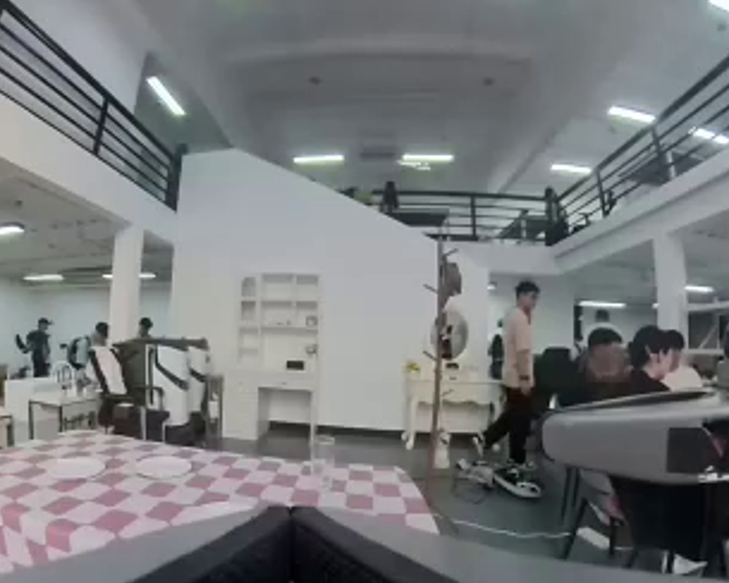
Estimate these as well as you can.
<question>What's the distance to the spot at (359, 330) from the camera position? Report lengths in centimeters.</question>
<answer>It's about 423 cm away.</answer>
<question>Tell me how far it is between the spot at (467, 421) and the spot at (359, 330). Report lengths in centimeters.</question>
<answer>Around 171 cm, point to point.</answer>
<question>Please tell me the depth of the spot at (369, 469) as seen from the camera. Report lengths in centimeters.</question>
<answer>About 99 cm.</answer>
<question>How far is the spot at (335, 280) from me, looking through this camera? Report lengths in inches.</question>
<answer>I'd estimate 169 in.</answer>
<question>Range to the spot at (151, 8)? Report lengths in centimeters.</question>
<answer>About 334 cm from the camera.</answer>
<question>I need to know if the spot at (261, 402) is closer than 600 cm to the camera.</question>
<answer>yes</answer>
